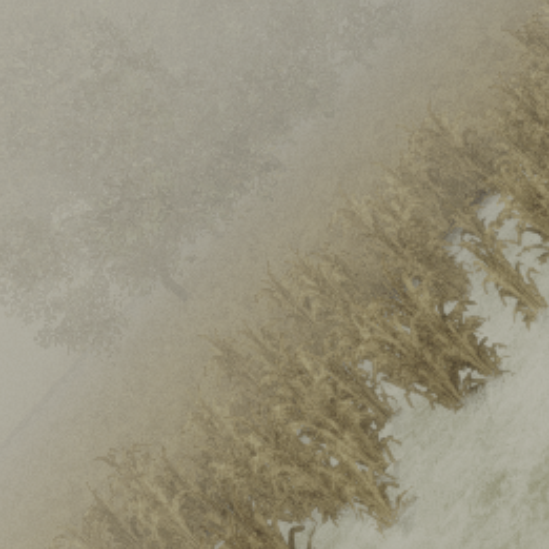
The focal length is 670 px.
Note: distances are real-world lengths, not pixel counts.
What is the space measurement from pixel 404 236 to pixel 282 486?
12.7ft

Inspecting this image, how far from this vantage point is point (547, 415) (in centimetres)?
825

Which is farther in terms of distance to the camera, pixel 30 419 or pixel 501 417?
pixel 30 419

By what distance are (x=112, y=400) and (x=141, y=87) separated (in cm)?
1054

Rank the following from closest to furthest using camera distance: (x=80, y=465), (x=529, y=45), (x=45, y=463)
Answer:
1. (x=529, y=45)
2. (x=80, y=465)
3. (x=45, y=463)

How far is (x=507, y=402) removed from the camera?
8.87 m

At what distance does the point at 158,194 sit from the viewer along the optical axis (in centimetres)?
2173

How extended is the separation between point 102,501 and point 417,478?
5123 mm

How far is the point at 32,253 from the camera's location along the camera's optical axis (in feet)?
74.0

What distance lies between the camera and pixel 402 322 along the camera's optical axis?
9019mm

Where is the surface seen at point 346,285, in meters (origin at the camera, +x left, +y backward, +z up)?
(-1.11, -11.56, -0.04)

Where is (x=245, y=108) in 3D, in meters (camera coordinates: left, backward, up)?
(1.26, -27.33, 7.03)

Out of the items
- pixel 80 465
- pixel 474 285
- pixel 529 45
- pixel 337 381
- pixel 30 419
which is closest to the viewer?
pixel 337 381

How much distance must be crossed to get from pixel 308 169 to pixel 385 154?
9.67m

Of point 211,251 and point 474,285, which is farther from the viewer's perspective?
point 211,251

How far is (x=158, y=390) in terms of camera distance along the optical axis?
796 inches

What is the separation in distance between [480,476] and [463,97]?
37.0 ft

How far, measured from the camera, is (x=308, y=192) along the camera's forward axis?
24.6 metres

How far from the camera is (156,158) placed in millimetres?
26787

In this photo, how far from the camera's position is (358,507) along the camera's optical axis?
30.3ft

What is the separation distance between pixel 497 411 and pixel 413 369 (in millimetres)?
1115

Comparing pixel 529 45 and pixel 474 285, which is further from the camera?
pixel 529 45
